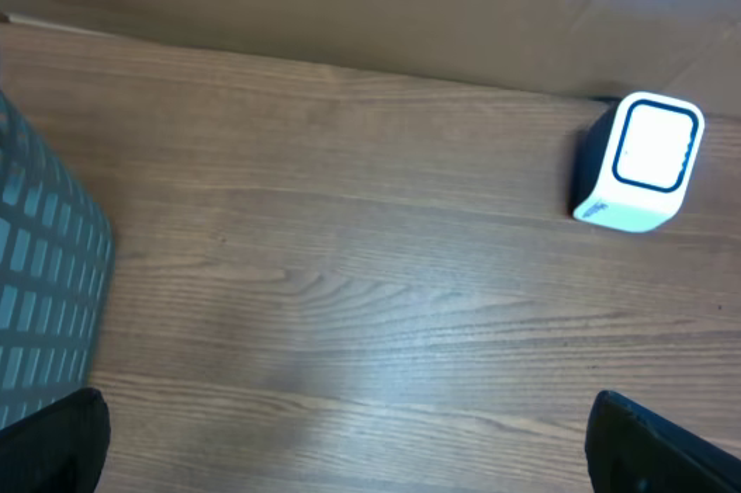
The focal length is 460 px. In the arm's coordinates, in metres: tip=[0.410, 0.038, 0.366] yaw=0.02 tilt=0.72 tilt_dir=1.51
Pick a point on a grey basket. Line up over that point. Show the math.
Grey basket: at (0, 233)
Where the gripper would land: (312, 385)
Error right in the image: about -0.194 m
Error up in the image: about 0.089 m
Image right, in the arm's axes = (cos(yaw), sin(yaw)) = (cos(0.02), sin(0.02)) = (1.000, 0.020)
Image up, in the arm's axes = (-sin(yaw), cos(yaw)) = (-0.020, 1.000)
Move = error right * image right + error up * image up = -0.194 * (1.000, 0.020) + 0.089 * (-0.020, 1.000) = (-0.196, 0.085) m
New position = tip + move = (0.410, 0.038) + (-0.196, 0.085) = (0.214, 0.123) m
Distance to move = sqrt((-0.196)^2 + 0.085^2) = 0.214 m
Already lined up (within 0.02 m)? 0.214 >= 0.02, so no
